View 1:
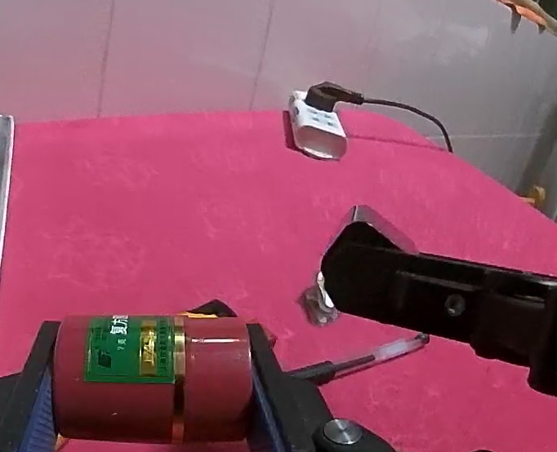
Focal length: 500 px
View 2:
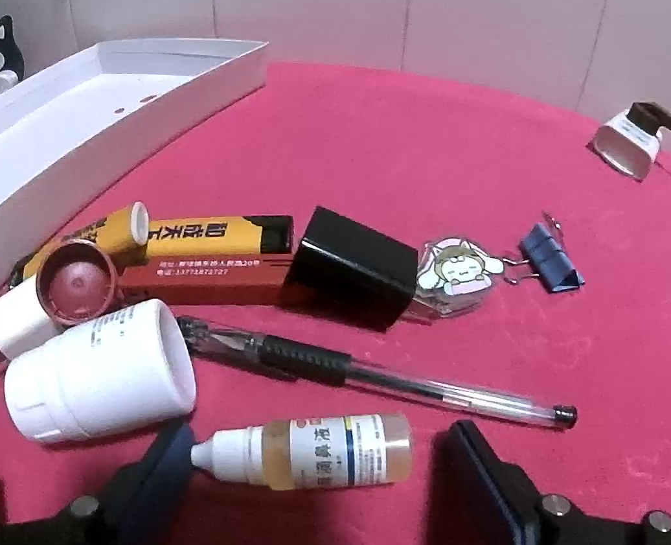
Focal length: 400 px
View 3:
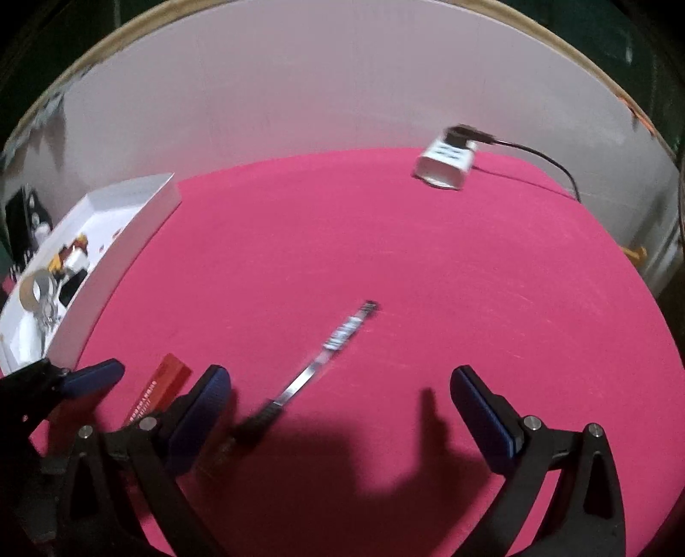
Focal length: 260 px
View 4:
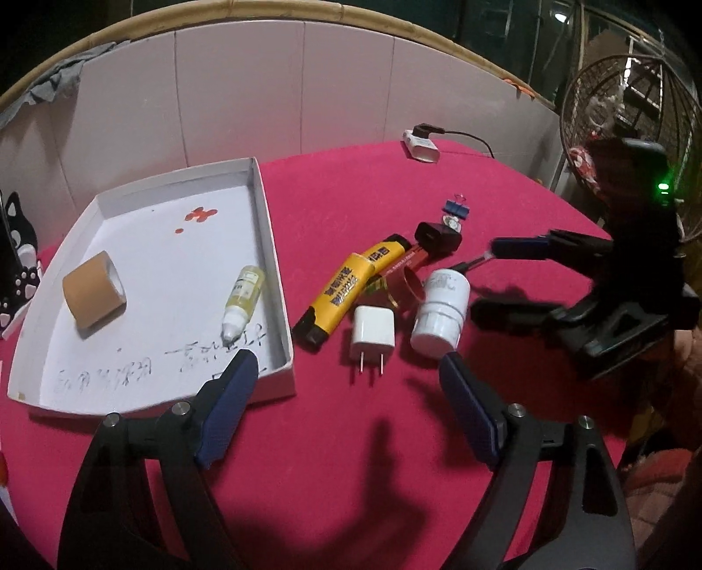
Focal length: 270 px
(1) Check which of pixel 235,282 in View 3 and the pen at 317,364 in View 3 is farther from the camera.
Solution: pixel 235,282 in View 3
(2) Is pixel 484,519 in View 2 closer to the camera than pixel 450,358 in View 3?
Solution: yep
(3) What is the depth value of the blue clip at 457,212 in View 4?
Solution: approx. 31.5 centimeters
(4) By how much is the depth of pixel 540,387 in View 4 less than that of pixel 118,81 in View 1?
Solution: 29.7 centimeters
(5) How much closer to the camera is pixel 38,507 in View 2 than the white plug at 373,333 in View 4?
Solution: 7.4 centimeters
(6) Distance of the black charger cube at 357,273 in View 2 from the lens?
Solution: approx. 13.1 centimeters
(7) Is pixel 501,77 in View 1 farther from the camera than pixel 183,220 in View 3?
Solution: yep
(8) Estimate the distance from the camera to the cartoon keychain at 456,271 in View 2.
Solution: approx. 15.0 centimeters
